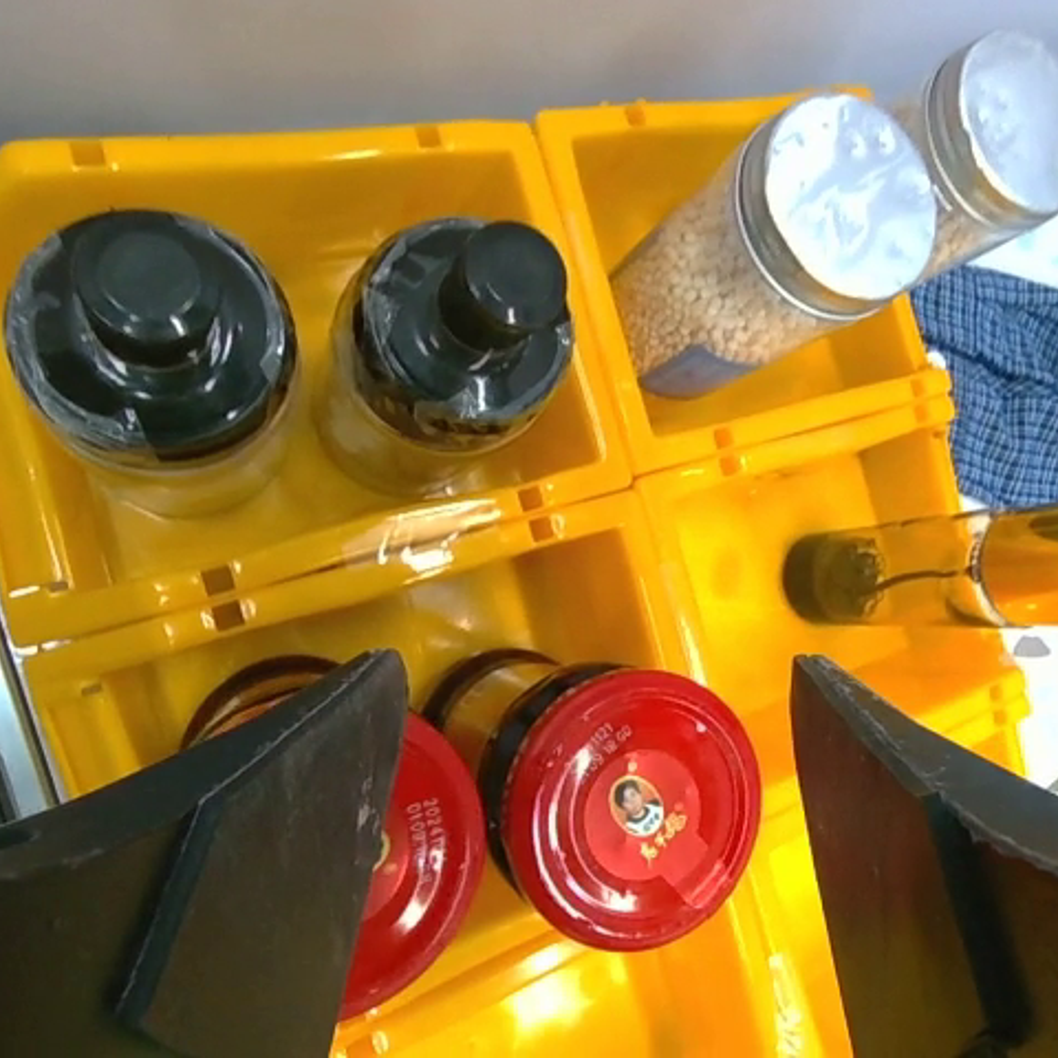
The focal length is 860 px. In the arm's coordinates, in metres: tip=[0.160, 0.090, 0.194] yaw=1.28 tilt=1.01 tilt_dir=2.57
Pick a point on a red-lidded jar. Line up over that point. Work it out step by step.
Red-lidded jar: at (424, 880)
Spot straight below the gripper: (409, 649)
Error right in the image ≈ -0.019 m
Error up in the image ≈ -0.044 m
Image right, in the arm's axes = (cos(yaw), sin(yaw)) = (cos(1.28), sin(1.28)) = (0.287, 0.958)
Image up, in the arm's axes = (-sin(yaw), cos(yaw)) = (-0.958, 0.287)
Move = error right × image right + error up × image up = -0.019 × (0.287, 0.958) + (-0.044) × (-0.958, 0.287) = (0.037, -0.031) m
Goal = tip + move = (0.160, 0.090) + (0.037, -0.031) = (0.197, 0.059) m
Length of the move = √(0.037² + (-0.031)²) = 0.048 m
Lined up to begin with (within 0.02 m)? 0.048 ≥ 0.02, so no
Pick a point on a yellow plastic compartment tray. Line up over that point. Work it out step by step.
Yellow plastic compartment tray: at (87, 563)
Spot straight below the gripper: (409, 649)
Error right in the image ≈ -0.100 m
Error up in the image ≈ 0.026 m
Image right, in the arm's axes = (cos(yaw), sin(yaw)) = (cos(1.28), sin(1.28)) = (0.287, 0.958)
Image up, in the arm's axes = (-sin(yaw), cos(yaw)) = (-0.958, 0.287)
Move = error right × image right + error up × image up = -0.100 × (0.287, 0.958) + 0.026 × (-0.958, 0.287) = (-0.054, -0.088) m
Goal = tip + move = (0.160, 0.090) + (-0.054, -0.088) = (0.106, 0.002) m
Length of the move = √((-0.054)² + (-0.088)²) = 0.103 m
Lined up to begin with (within 0.02 m)? 0.103 ≥ 0.02, so no
